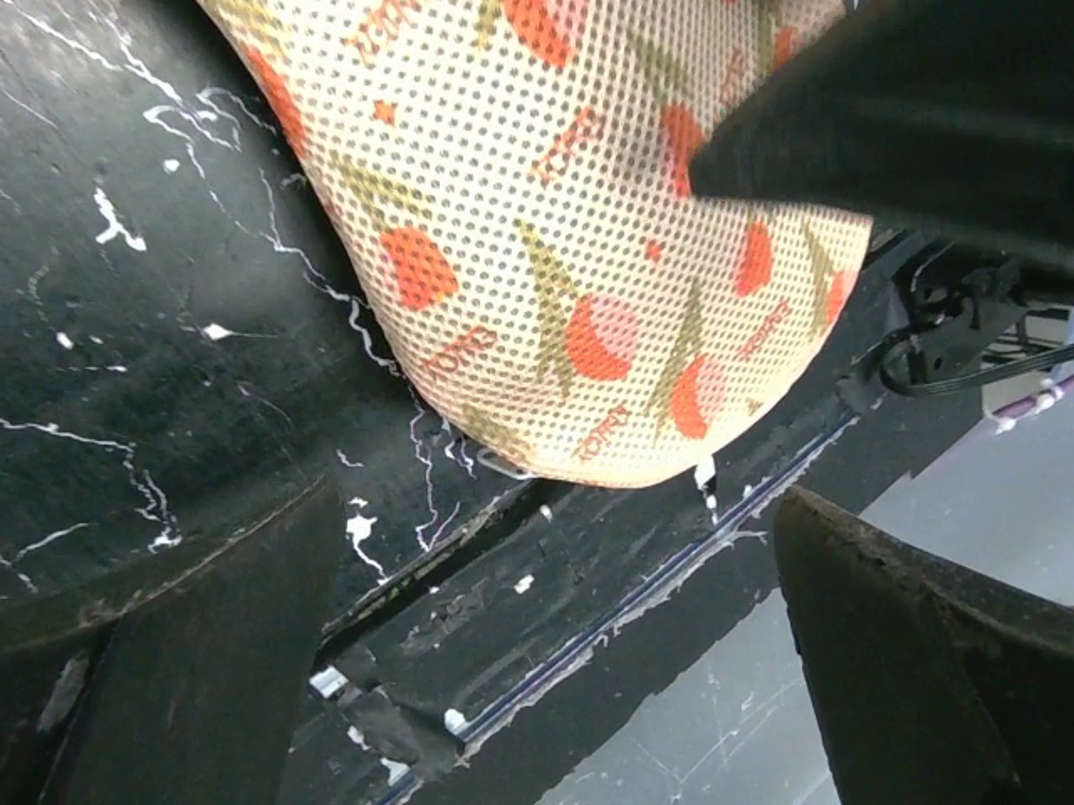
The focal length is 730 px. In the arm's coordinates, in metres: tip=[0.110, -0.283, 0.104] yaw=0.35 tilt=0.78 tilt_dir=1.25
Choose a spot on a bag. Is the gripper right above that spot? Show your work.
Bag: pixel (609, 311)
Going straight down, the gripper lands at: (435, 418)
Error right in the image ≈ 0.040 m
Error up in the image ≈ 0.030 m
Image right, in the arm's axes = (cos(yaw), sin(yaw)) = (cos(0.35), sin(0.35)) = (0.939, 0.343)
Image up, in the arm's axes = (-sin(yaw), cos(yaw)) = (-0.343, 0.939)
Move = error right × image right + error up × image up = 0.040 × (0.939, 0.343) + 0.030 × (-0.343, 0.939) = (0.027, 0.042) m
Goal = tip + move = (0.110, -0.283) + (0.027, 0.042) = (0.137, -0.241) m
Distance to move = √(0.027² + 0.042²) = 0.050 m
Lined up (within 0.02 m)? 0.050 ≥ 0.02, so no
